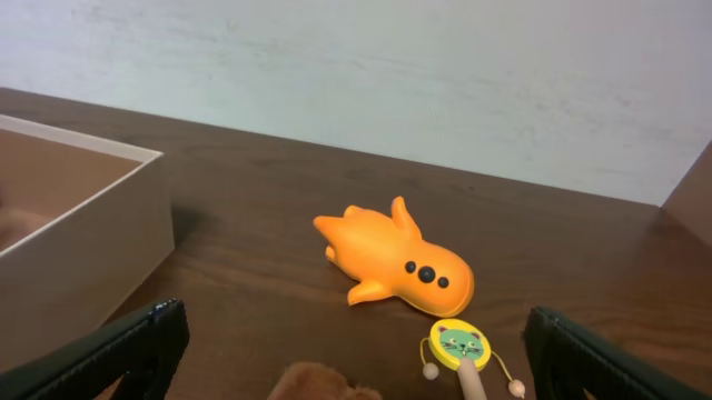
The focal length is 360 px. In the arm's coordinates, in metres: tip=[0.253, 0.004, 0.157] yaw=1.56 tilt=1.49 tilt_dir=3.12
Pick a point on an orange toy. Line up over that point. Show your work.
Orange toy: pixel (404, 267)
Spot straight below the gripper: below the image
Error right in the image ≈ 0.055 m
Error up in the image ≈ 0.171 m
Image right, in the arm's axes = (cos(yaw), sin(yaw)) = (cos(1.56), sin(1.56)) = (0.011, 1.000)
Image up, in the arm's axes = (-sin(yaw), cos(yaw)) = (-1.000, 0.011)
Move = error right × image right + error up × image up = 0.055 × (0.011, 1.000) + 0.171 × (-1.000, 0.011) = (-0.170, 0.057) m
Goal = tip + move = (0.253, 0.004) + (-0.170, 0.057) = (0.083, 0.061) m
Length of the move = √((-0.170)² + 0.057²) = 0.179 m
Lined up to begin with (within 0.02 m)? 0.179 ≥ 0.02, so no
